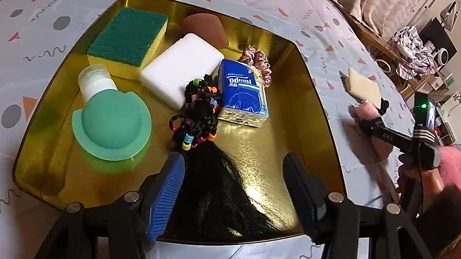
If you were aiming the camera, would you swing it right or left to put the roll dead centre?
Right

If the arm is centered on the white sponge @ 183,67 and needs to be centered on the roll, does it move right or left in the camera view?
Right

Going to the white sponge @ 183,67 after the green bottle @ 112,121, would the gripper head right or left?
Right

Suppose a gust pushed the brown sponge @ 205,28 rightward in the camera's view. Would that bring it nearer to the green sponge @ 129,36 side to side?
No

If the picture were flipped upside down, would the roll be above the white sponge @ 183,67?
Yes

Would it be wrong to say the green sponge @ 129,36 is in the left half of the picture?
No

